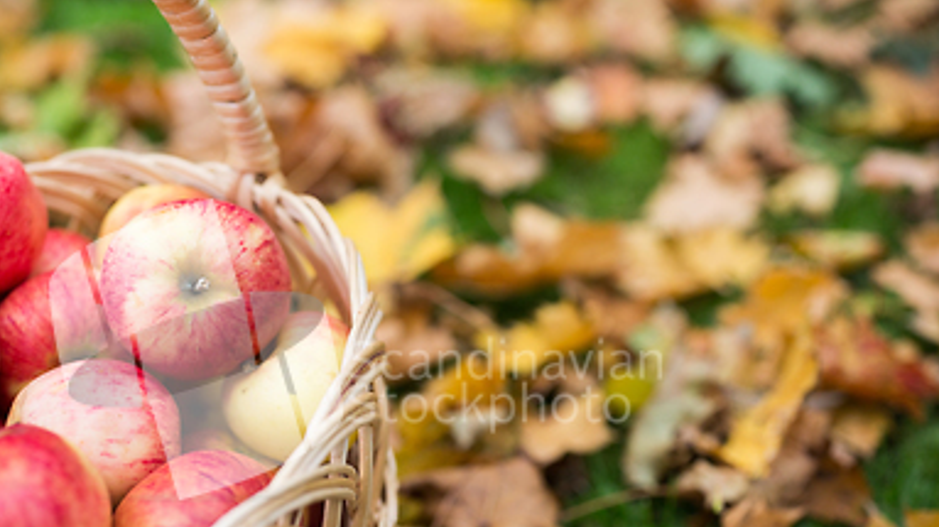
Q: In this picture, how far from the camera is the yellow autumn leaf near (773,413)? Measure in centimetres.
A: 49.3 centimetres.
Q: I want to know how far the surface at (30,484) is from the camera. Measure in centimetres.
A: 30.6 centimetres.
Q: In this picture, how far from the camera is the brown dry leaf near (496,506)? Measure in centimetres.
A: 48.4 centimetres.
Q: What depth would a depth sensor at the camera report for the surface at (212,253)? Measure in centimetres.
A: 38.6 centimetres.
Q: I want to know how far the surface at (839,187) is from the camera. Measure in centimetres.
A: 67.7 centimetres.
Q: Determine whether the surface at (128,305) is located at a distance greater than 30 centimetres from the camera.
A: Yep.
